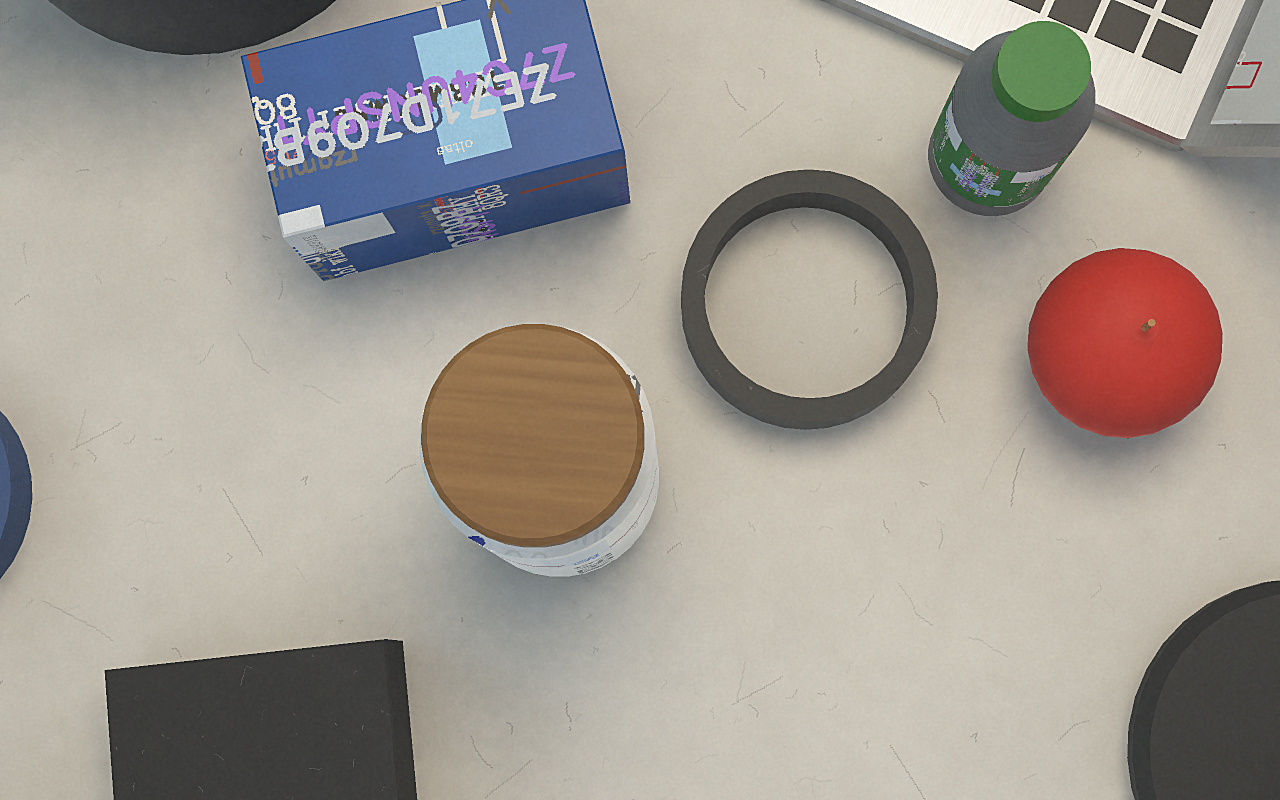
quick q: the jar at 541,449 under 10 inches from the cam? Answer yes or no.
no

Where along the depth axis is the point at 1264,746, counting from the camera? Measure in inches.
approximately 27.2 inches

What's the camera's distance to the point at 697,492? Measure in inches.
approximately 28.6 inches

